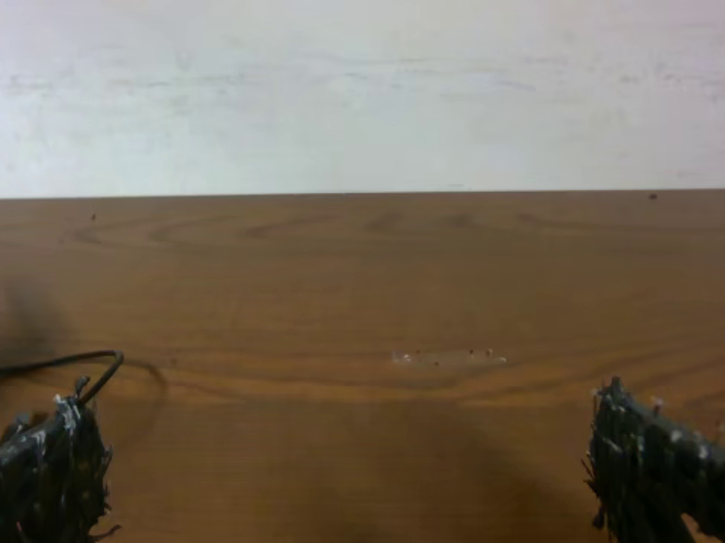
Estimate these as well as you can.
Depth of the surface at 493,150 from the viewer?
About 58.4 centimeters
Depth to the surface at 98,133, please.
About 57.3 centimeters
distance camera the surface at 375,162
About 59.2 centimeters
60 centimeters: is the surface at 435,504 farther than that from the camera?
No
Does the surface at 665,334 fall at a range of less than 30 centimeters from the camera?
No
